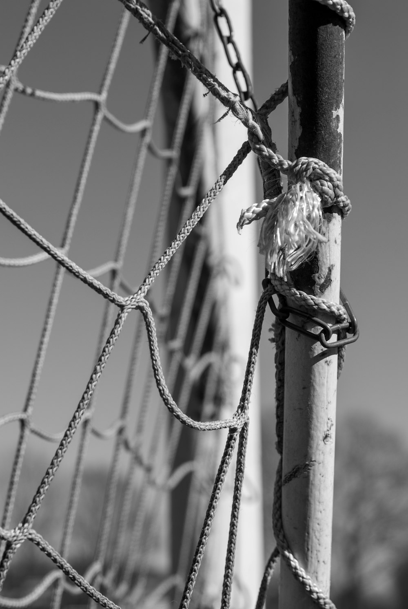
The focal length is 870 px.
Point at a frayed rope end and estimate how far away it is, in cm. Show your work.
Position in the image: (291, 228)
Edges: (276, 274), (307, 181)
Span in the image = √((307 - 276)² + (274 - 181)²) = 98 px
True span ≈ 5.5 cm
Depth = focal length × true span / span in the image = 870 × 5.5 / 98 = 48.8 cm
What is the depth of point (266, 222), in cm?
49.8
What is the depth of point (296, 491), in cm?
50.0
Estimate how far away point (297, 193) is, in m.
0.48
